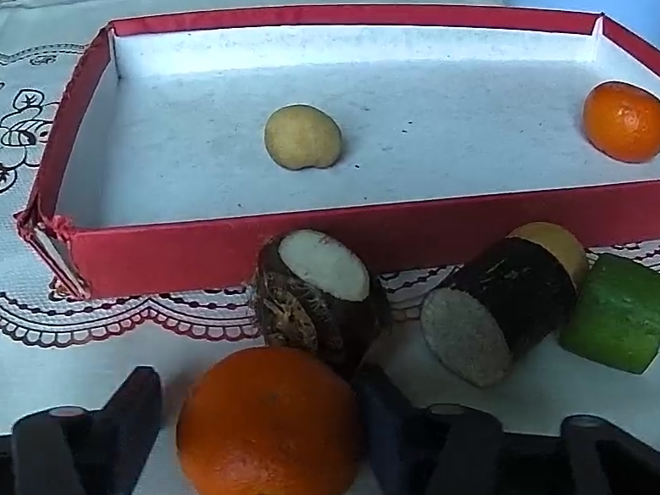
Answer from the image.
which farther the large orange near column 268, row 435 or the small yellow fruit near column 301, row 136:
small yellow fruit
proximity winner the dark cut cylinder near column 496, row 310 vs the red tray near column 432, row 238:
dark cut cylinder
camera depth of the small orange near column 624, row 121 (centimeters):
25
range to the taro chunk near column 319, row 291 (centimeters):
16
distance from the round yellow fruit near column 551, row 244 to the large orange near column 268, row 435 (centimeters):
11
